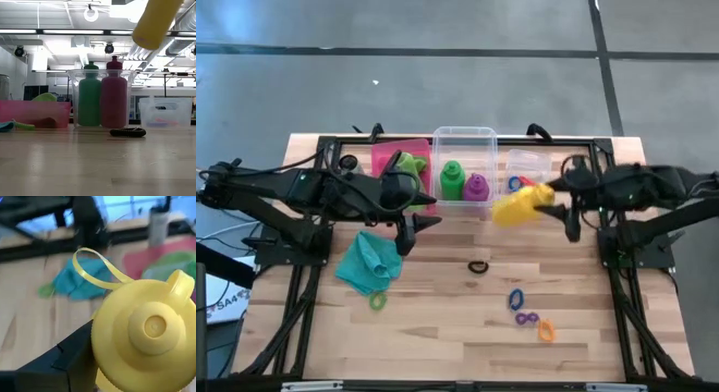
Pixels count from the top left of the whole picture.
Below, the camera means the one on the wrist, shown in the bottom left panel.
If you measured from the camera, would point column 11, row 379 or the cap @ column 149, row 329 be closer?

Point column 11, row 379

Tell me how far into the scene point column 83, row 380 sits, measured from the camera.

77 millimetres

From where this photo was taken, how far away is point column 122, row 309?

79 millimetres

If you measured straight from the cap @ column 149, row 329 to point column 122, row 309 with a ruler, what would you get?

14 millimetres

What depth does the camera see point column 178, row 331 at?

69 millimetres

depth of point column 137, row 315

72 millimetres

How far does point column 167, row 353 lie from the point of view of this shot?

71 millimetres

